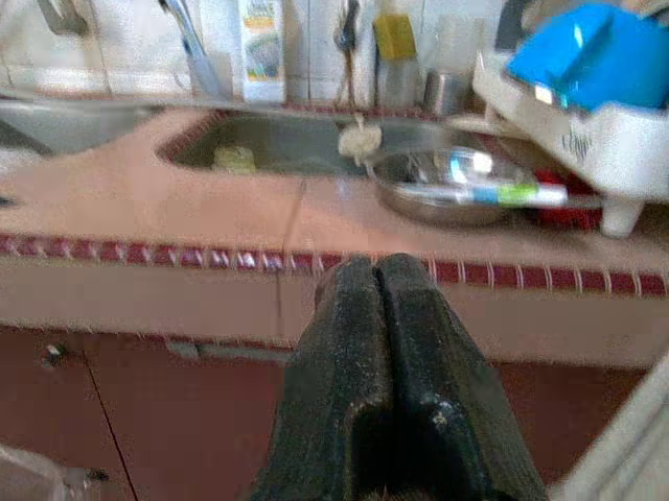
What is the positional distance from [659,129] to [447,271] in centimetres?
16.3

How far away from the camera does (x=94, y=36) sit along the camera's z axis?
0.755 m

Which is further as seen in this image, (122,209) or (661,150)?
(122,209)

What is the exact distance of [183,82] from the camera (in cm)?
78.2

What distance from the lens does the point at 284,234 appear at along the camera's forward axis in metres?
0.312

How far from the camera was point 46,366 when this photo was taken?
43.3cm

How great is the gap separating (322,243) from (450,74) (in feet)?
1.677

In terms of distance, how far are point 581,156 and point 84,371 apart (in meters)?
0.511

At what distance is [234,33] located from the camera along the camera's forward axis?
2.419 feet

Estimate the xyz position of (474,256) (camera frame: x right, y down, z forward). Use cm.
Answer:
(9.9, 0.8, 29.6)

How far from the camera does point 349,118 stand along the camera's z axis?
0.701 m

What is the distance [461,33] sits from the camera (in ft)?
2.261

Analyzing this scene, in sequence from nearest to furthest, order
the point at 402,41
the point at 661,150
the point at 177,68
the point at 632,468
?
the point at 661,150, the point at 632,468, the point at 402,41, the point at 177,68

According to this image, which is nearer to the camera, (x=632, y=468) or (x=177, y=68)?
(x=632, y=468)

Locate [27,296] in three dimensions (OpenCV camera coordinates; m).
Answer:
(-0.226, 0.039, 0.307)

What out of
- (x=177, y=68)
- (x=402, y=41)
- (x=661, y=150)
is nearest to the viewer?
(x=661, y=150)

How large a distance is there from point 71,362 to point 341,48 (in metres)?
0.586

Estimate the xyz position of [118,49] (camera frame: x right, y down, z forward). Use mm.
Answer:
(-395, -359, 763)

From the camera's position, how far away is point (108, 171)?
1.382 feet

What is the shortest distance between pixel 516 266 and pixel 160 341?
0.321 meters

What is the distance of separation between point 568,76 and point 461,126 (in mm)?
304

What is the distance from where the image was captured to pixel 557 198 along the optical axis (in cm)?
29.1

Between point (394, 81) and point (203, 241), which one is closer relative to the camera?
point (203, 241)
